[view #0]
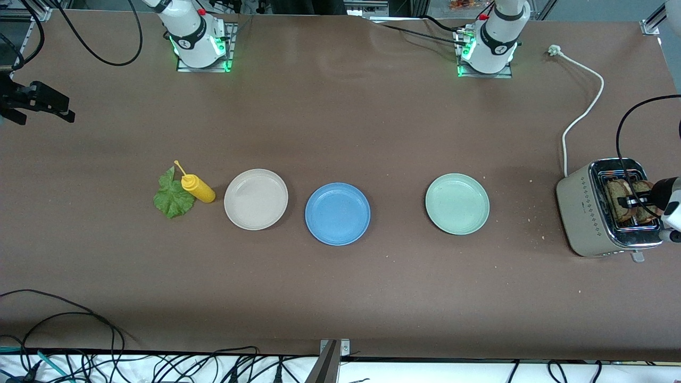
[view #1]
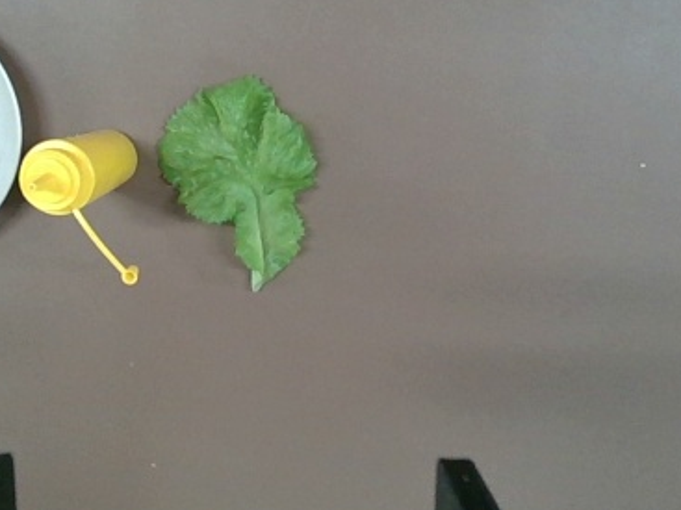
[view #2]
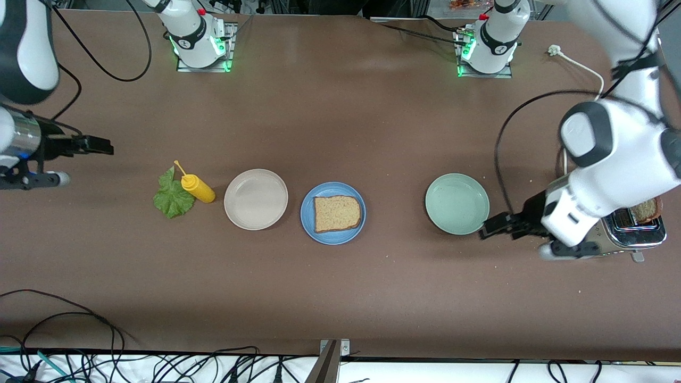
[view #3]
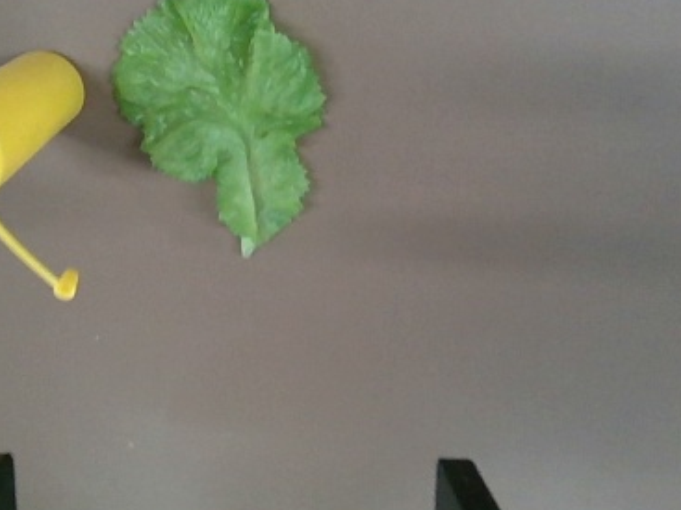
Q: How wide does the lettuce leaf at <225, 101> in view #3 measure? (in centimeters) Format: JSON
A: {"answer_cm": 11.3}
